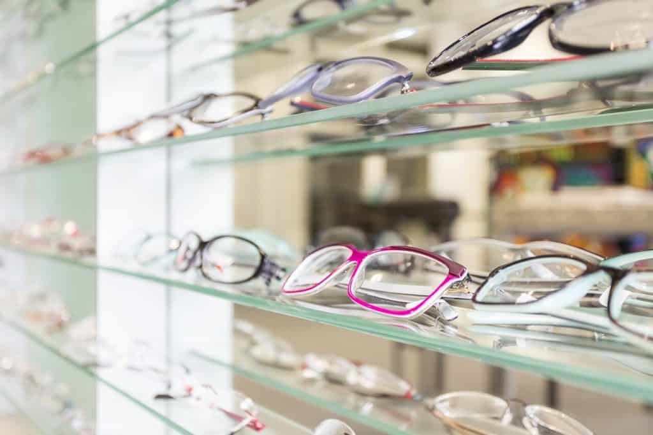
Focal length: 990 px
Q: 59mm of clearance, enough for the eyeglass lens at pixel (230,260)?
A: Yes.
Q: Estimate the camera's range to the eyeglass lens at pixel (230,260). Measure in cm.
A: About 72.3cm.
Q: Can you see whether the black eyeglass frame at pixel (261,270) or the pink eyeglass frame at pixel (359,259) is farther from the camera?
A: The black eyeglass frame.
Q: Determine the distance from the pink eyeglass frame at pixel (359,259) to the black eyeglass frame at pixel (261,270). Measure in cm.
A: About 11.6cm.
